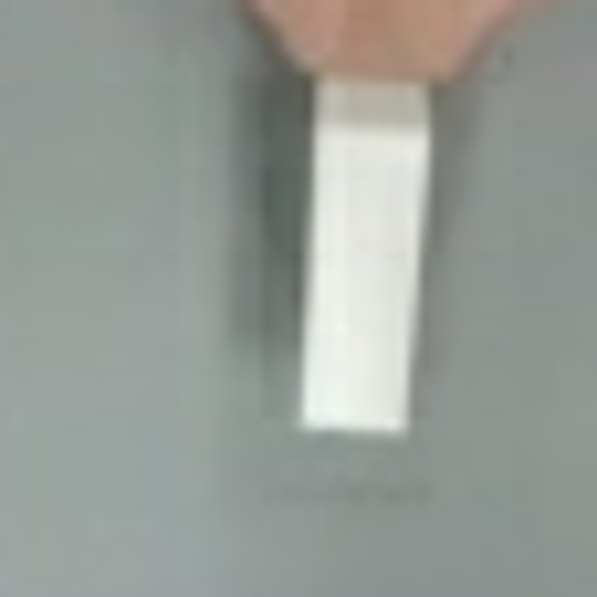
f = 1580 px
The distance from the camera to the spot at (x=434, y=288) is 32.1 centimeters.
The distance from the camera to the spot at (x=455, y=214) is 31.4 centimeters.
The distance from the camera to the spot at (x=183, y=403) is 33.5 centimeters.
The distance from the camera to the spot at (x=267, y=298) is 32.3 centimeters.
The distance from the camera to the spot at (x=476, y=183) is 31.1 centimeters.
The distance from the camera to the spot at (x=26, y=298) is 32.6 centimeters.
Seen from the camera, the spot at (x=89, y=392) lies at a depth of 33.5 centimeters.
